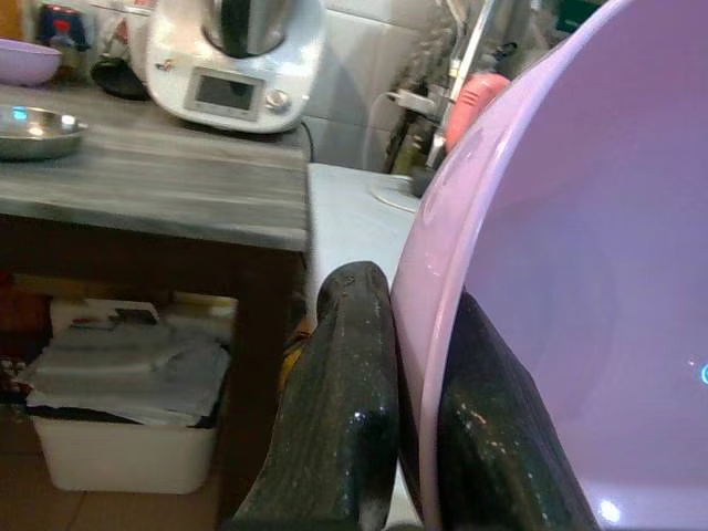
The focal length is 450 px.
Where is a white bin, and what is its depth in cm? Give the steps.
Pixel: (121, 454)
Opposite edges: (43, 453), (209, 463)
Span in the image = √((209 - 43)² + (463 - 453)²) = 166 px
Real span ≈ 31.7 cm
Distance from the camera = focal length · real span / span in the image = 450 · 31.7 / 166 = 85.9 cm
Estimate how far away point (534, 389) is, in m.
0.062
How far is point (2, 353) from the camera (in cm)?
102.8
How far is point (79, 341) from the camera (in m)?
0.886
